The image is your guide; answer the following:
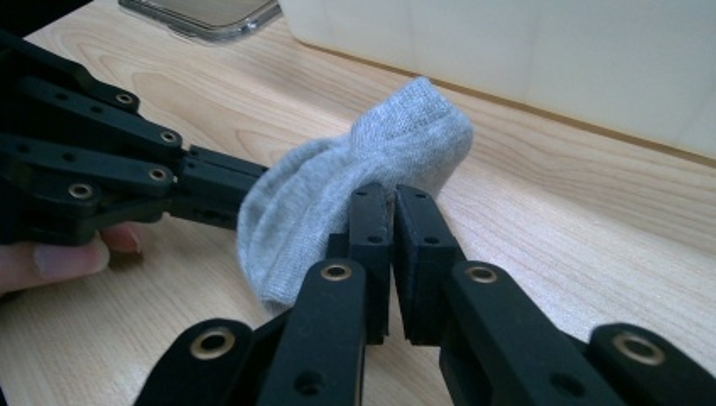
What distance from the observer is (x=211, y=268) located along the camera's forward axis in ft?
0.490

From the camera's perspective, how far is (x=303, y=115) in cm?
19.8

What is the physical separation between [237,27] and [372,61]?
0.118 m

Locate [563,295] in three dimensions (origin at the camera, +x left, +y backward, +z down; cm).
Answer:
(-6.7, -11.7, 2.9)

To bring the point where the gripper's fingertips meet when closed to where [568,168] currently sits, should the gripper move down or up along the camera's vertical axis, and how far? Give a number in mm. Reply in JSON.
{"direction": "up", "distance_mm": 23}

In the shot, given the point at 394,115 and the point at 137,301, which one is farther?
the point at 137,301

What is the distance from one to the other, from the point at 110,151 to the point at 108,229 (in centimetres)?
4.0

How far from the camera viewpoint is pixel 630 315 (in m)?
0.110

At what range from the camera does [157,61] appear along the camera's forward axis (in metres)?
0.268

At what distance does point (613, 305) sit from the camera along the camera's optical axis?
4.42 inches

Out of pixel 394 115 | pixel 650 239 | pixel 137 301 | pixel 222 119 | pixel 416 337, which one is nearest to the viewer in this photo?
pixel 416 337

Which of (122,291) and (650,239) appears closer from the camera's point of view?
(650,239)

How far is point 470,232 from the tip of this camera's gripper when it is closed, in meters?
0.041

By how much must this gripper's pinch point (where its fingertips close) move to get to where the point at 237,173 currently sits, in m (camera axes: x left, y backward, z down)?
(0.054, -0.027, -0.020)

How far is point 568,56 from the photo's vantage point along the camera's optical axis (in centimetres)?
13.5

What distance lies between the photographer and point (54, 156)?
0.341 feet

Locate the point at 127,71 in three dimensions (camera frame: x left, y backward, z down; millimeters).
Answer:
(168, -266, -97)

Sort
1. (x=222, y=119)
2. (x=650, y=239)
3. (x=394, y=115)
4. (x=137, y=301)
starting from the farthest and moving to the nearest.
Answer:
(x=222, y=119) → (x=137, y=301) → (x=650, y=239) → (x=394, y=115)

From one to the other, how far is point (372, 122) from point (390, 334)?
6.7 cm

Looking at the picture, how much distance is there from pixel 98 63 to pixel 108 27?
0.204 feet

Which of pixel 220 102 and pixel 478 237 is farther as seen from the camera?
pixel 220 102

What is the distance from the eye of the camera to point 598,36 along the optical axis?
123mm

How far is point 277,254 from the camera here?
0.099 meters

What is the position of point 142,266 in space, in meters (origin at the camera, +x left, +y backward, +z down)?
(0.092, -0.156, 0.027)

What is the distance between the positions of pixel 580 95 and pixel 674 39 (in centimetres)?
3.5

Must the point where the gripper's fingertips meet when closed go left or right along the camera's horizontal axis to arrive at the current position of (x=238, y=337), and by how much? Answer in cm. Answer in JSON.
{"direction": "left", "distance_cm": 2.7}

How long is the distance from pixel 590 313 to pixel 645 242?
34mm
